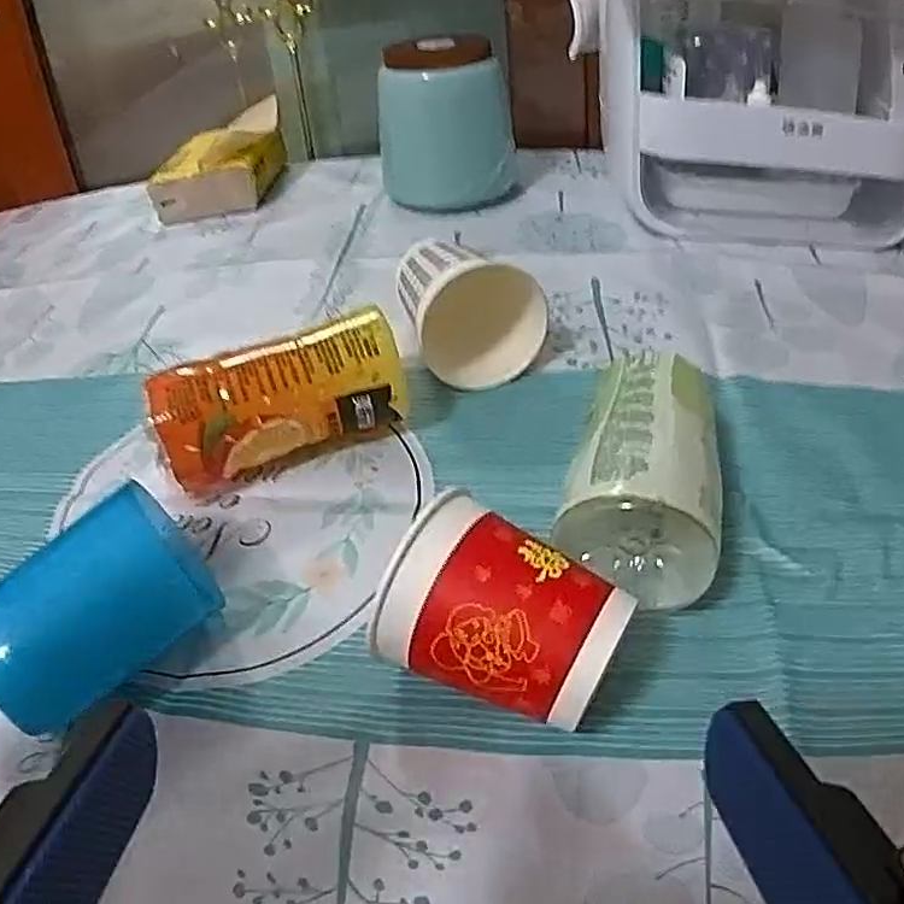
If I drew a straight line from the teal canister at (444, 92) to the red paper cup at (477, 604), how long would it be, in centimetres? Around 42.5 cm
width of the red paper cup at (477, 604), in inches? Around 3.0 in
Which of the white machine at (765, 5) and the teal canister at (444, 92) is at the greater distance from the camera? The teal canister
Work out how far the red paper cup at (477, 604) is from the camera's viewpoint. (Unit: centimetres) Around 23.2 cm
